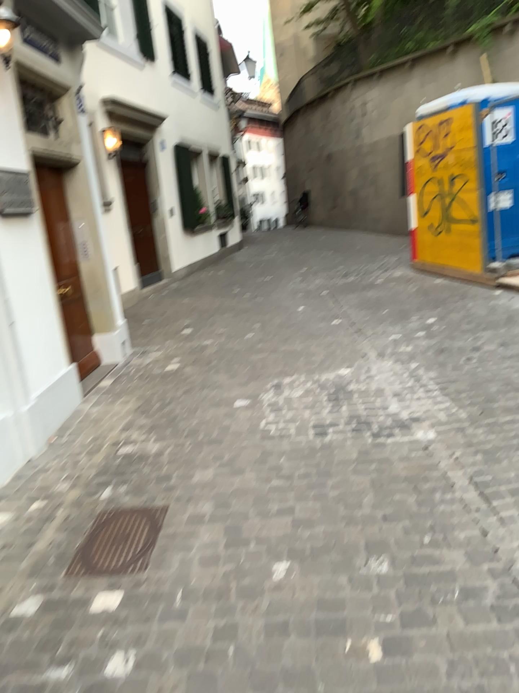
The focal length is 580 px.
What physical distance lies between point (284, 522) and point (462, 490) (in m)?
0.89

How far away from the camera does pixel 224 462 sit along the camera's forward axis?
3.30 metres

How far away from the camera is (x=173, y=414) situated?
410 centimetres

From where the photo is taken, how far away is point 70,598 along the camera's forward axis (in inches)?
90.0

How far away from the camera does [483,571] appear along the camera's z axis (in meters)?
2.22

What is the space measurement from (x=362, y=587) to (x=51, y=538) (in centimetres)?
148

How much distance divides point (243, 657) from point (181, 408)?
2410 mm

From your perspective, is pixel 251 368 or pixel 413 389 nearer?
pixel 413 389

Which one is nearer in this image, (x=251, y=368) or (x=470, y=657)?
(x=470, y=657)

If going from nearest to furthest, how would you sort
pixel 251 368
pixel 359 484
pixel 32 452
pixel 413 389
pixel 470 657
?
1. pixel 470 657
2. pixel 359 484
3. pixel 32 452
4. pixel 413 389
5. pixel 251 368

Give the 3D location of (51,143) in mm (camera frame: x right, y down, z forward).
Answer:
(-1692, -1623, 4660)

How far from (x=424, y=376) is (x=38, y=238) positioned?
2.99m

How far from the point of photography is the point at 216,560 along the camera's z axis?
243 centimetres

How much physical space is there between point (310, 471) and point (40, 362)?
203 centimetres

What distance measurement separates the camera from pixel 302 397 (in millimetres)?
4207

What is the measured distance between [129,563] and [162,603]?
0.34 m

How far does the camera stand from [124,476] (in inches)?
128

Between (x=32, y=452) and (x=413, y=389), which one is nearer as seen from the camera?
(x=32, y=452)

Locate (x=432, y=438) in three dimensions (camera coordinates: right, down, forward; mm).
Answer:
(1004, 549, 3365)

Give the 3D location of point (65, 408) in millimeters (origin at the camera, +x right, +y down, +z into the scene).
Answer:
(-1435, 471, 4227)

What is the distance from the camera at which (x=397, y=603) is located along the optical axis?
6.82ft

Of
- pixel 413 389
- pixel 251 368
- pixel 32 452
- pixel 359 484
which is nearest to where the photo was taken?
pixel 359 484

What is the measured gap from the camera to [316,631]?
199cm
